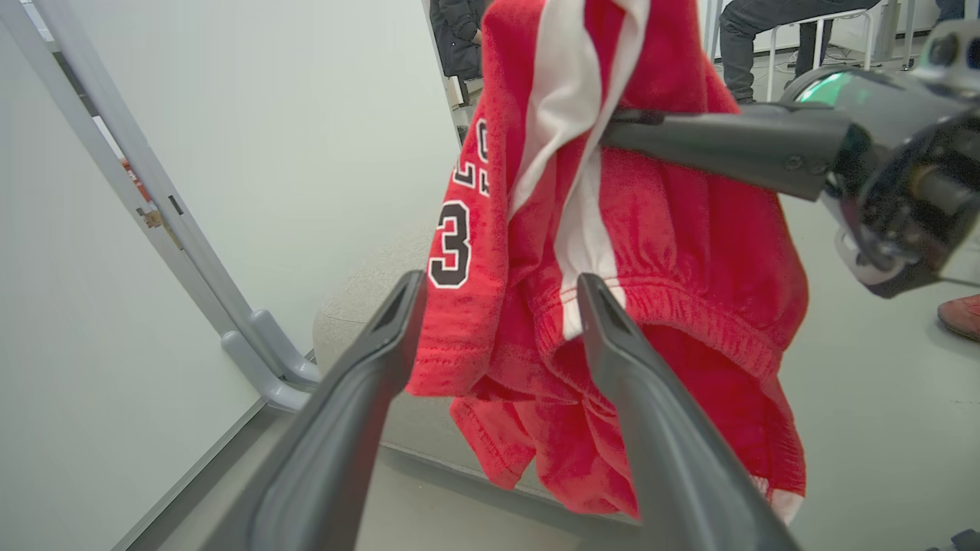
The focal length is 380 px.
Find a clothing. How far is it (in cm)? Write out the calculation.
Pixel: (566, 207)
Edge pixels: (430, 256), (798, 259)
Apparent size = sqrt((798 - 430)^2 + (259 - 256)^2) = 368 px
Real size: about 12.2 cm
Depth = focal length * real size / apparent size = 380 * 12.2 / 368 = 12.6 cm
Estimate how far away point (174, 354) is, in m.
0.630
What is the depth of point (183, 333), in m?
0.642
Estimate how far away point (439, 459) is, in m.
0.483
